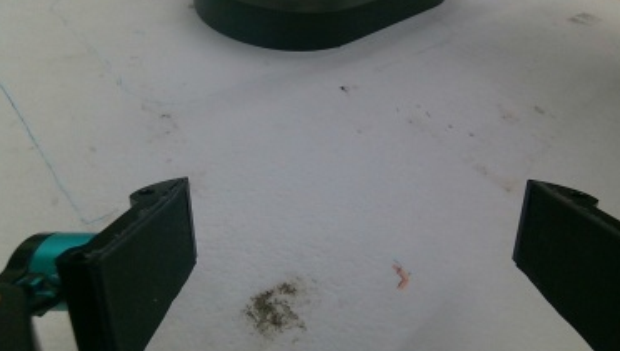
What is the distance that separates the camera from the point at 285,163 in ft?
0.638

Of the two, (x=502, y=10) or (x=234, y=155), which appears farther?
(x=502, y=10)

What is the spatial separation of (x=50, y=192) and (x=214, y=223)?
0.075 meters

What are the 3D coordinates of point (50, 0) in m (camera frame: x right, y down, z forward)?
(-0.199, -0.134, 0.281)

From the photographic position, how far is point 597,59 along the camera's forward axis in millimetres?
349

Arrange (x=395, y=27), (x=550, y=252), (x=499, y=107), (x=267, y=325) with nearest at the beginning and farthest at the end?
(x=550, y=252) → (x=267, y=325) → (x=499, y=107) → (x=395, y=27)

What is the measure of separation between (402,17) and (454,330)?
28.5cm

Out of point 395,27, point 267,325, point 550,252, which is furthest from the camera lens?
point 395,27

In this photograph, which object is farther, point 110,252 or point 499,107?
point 499,107

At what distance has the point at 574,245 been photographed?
77 mm

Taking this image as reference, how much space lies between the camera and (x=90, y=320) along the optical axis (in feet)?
0.199

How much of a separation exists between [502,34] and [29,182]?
0.402m

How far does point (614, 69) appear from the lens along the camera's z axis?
33.8 centimetres

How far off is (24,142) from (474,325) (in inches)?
8.94

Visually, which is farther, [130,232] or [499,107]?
[499,107]

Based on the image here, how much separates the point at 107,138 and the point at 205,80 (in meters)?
0.073

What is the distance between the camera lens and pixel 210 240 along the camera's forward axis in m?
0.158

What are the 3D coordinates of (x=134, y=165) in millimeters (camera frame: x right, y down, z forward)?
(-87, -5, 181)

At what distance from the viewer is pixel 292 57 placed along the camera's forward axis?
0.888 ft

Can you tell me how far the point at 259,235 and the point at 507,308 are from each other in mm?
113

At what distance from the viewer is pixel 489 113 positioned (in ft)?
0.832

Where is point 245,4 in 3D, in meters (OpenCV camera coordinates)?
(-0.044, -0.119, 0.251)

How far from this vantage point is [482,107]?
0.847 ft
